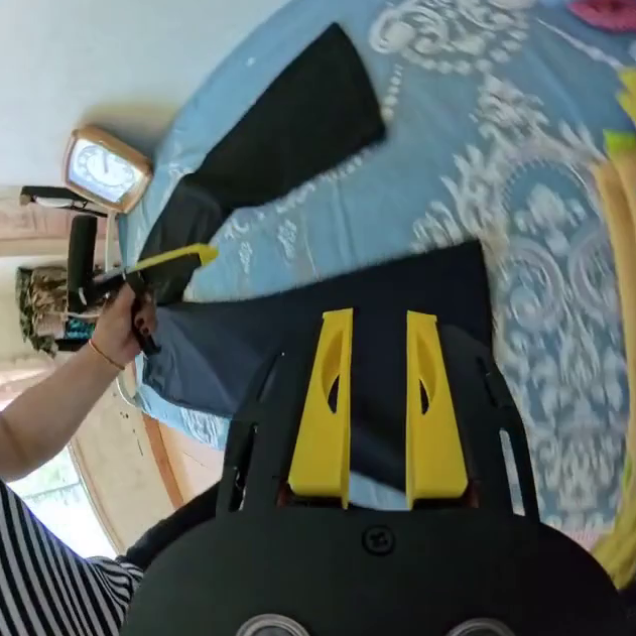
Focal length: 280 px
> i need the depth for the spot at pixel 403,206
27.2 cm
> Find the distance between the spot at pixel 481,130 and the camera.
20.7 cm
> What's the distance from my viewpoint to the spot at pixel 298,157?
37.5 cm
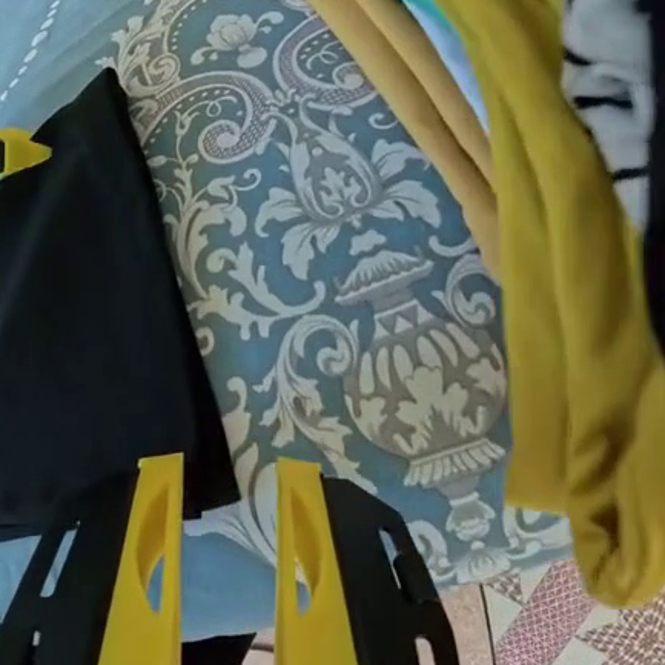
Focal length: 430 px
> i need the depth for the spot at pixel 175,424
19.7 cm
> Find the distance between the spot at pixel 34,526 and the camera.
19.8 cm
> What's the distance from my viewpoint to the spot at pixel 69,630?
5.1 cm
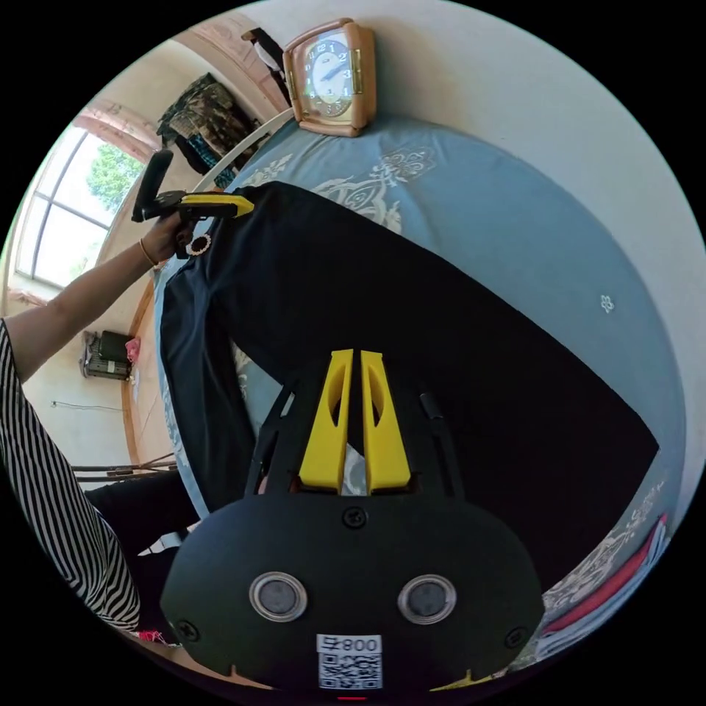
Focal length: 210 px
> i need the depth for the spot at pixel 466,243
19.6 cm
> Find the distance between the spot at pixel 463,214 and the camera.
19.8 cm
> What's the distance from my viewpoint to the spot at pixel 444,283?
20.8 cm
